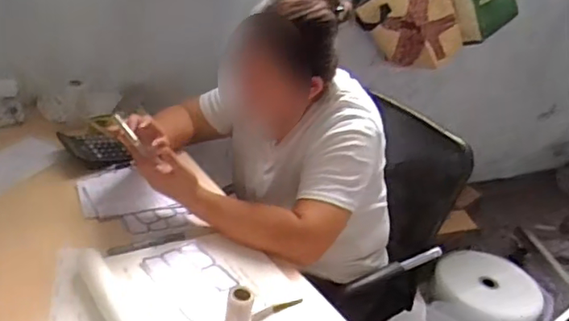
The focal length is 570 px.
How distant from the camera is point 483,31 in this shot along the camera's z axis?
189.1 cm

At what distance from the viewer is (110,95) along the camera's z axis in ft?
4.68

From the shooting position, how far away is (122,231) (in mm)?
992

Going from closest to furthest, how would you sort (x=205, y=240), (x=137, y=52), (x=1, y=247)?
(x=1, y=247) < (x=205, y=240) < (x=137, y=52)

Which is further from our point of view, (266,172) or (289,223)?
(266,172)

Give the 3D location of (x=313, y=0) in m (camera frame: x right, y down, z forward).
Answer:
(0.048, -0.282, 1.049)

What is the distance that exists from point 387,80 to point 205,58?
2.806ft

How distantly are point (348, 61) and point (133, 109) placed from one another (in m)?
0.95

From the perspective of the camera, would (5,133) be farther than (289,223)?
Yes

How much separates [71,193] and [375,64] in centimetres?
135.0

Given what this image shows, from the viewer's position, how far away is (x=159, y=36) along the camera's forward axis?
1.46 m

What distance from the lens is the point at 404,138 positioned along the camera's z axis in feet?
7.69

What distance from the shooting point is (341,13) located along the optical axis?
1146 millimetres

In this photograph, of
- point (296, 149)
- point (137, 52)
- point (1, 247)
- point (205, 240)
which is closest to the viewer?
point (1, 247)

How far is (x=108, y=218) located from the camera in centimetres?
102.0

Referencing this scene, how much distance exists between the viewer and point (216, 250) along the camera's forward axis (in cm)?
99.3

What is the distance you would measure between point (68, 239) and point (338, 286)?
61.1 centimetres

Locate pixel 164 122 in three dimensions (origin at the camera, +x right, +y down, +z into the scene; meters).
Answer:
(-0.270, -0.085, 1.267)

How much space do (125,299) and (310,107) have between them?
1.816 feet

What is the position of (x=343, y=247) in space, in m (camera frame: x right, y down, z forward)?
(0.129, 0.192, 1.273)

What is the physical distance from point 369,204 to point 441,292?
3.360 ft

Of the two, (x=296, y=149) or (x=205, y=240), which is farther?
(x=296, y=149)

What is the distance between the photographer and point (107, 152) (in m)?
1.19
